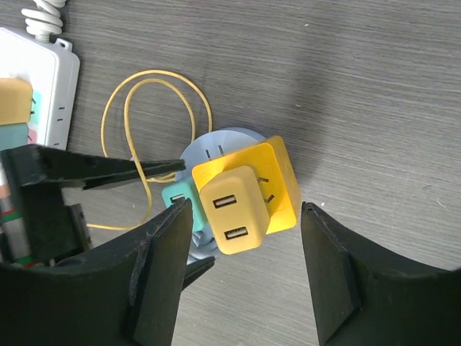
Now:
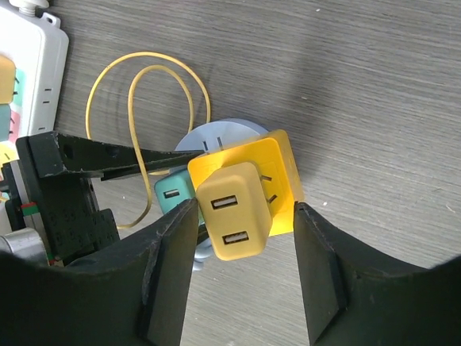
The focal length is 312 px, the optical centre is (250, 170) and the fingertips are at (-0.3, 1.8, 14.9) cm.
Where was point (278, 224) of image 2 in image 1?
[276, 221]
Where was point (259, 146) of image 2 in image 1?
[256, 151]
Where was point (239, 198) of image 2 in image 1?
[238, 197]
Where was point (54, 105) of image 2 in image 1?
[67, 122]
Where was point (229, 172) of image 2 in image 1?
[228, 175]
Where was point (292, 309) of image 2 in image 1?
[297, 307]
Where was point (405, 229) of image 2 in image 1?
[399, 225]
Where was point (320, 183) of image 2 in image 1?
[317, 185]
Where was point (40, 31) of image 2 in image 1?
[54, 55]
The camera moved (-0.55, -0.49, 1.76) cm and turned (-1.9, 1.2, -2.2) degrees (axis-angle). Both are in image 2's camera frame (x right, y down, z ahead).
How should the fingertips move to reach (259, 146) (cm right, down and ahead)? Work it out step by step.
In image 1: (256, 151)
Lens distortion: small
With the camera's turn undone = (256, 151) rotated by (1.9, -1.2, 2.2) degrees = (250, 141)
Parallax in x = 250 - 259 = -9 px, too small to triangulate
Depth by eye ≈ 18.0 cm
Right of the camera = (x - centre x) * depth / focal length = (259 - 250) * 18.0 / 312 = 0.5 cm
Down from the camera = (y - centre y) * depth / focal length = (146 - 170) * 18.0 / 312 = -1.4 cm
From the fingertips = (right, down, depth) - fingertips = (0.5, -1.4, 18.0) - (-0.3, 1.8, 14.9) = (0.8, -3.2, 3.1) cm
Between the fingers? no
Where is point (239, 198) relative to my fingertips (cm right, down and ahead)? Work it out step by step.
In image 1: (238, 197)
Lens distortion: small
With the camera's turn undone = (238, 197) rotated by (1.9, -1.2, 2.2) degrees = (231, 186)
Parallax in y = 186 - 198 = -12 px
Pixels from centre = 186 - 170 = 16 px
Depth = (focal length * move down - pixels from centre * move ahead) / parallax = (312 * (-0.49) - 16 * 1.76) / (-12) = (-152.88 - 28.16) / (-12) = -181.04 / (-12) = 15.1 cm
Right of the camera = (x - centre x) * depth / focal length = (239 - 250) * 15.1 / 312 = -0.5 cm
Down from the camera = (y - centre y) * depth / focal length = (198 - 170) * 15.1 / 312 = 1.4 cm
From the fingertips = (right, down, depth) - fingertips = (-0.5, 1.4, 15.1) - (-0.3, 1.8, 14.9) = (-0.2, -0.4, 0.2) cm
Between the fingers? yes
